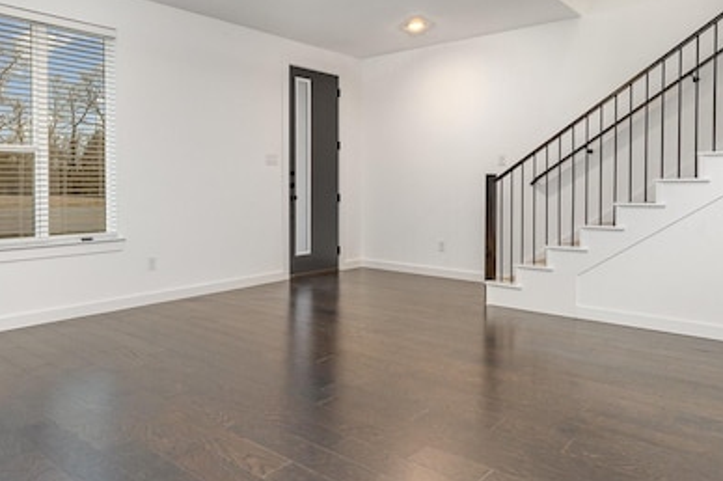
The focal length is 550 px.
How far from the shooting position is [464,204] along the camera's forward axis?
6.97 metres

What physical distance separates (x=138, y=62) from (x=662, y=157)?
5.11 meters

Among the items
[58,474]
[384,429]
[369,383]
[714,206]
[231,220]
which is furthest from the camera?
[231,220]

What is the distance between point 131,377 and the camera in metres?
3.27

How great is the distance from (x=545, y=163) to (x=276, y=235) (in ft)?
10.4

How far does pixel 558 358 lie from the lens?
3.94 metres

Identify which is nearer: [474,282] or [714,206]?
[714,206]

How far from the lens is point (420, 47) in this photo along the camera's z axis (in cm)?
710

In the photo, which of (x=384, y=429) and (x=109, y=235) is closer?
(x=384, y=429)

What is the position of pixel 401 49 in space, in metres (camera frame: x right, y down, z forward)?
(0.51, -2.54, 7.20)

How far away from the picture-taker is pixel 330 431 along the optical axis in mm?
2692

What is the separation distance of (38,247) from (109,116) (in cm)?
134

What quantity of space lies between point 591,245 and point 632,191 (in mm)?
1246

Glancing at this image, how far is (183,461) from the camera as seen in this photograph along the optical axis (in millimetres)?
2340

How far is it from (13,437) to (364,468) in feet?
5.33

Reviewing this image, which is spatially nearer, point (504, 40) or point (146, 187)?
point (146, 187)

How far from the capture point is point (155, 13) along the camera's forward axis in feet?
16.6

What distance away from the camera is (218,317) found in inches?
187

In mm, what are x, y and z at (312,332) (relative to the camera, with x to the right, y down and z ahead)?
(-409, 717, 4390)

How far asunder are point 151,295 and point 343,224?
3148mm

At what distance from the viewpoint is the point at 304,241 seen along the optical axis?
7094mm

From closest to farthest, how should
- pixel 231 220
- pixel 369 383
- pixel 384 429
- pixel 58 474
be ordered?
pixel 58 474, pixel 384 429, pixel 369 383, pixel 231 220

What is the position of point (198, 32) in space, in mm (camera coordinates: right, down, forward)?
(-1728, -2199, 5480)
